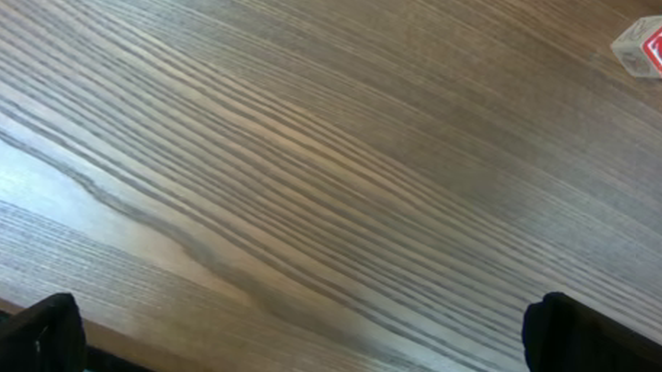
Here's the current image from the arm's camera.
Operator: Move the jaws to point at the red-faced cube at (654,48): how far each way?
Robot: Right 21.8 cm, up 0.1 cm
